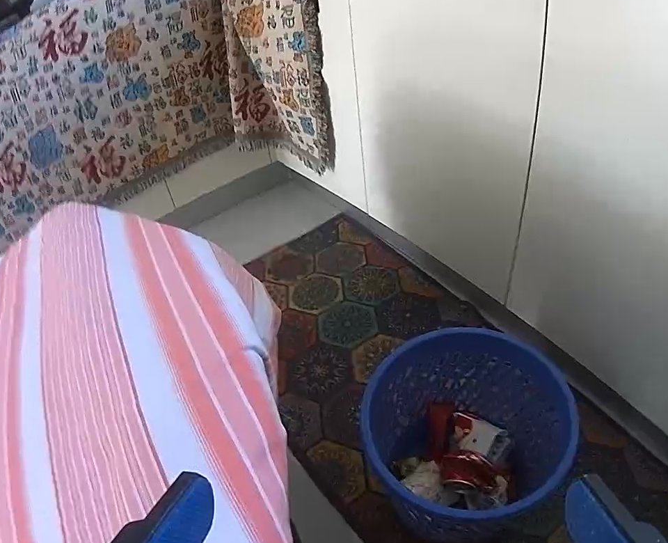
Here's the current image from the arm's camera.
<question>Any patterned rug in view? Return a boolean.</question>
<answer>true</answer>
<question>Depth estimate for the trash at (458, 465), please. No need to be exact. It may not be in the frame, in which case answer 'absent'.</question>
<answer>approx. 52cm</answer>
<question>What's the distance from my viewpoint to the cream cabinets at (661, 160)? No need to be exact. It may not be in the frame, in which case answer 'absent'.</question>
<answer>approx. 37cm</answer>
